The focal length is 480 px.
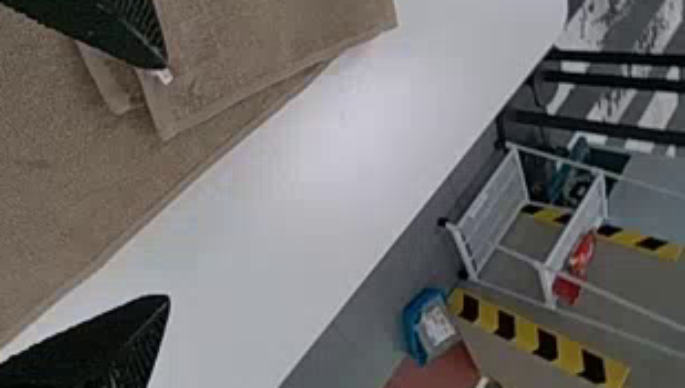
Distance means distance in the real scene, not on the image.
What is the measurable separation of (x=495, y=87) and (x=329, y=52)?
0.334 metres

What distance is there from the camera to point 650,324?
188.8 cm

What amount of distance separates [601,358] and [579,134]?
143.3 cm

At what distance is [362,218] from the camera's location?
52.8 centimetres

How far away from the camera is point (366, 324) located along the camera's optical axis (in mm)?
1965

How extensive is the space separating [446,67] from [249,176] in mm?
285

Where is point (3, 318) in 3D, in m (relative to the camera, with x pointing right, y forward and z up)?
(-0.215, 0.310, -0.079)

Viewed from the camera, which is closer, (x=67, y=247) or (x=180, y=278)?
(x=67, y=247)

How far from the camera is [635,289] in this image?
2044 millimetres

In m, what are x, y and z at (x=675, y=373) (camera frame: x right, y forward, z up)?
(1.226, 1.748, -0.663)

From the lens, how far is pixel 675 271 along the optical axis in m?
2.011

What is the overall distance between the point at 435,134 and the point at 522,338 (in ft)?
5.959

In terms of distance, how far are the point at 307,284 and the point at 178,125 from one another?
22.3cm

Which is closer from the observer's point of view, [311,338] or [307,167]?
[307,167]

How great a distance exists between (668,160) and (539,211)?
0.673 meters

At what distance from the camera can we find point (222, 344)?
44.2 centimetres

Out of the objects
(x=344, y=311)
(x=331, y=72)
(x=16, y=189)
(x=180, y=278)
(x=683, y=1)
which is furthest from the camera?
(x=683, y=1)

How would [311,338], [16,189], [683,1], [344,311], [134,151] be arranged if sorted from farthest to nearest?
[683,1]
[344,311]
[311,338]
[134,151]
[16,189]

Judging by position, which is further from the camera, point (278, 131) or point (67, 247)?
point (278, 131)

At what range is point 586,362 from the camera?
1911mm

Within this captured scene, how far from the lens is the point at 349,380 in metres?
1.981

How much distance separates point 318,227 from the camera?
0.486 meters

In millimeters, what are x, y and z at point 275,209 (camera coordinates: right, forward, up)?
(-61, 443, -14)
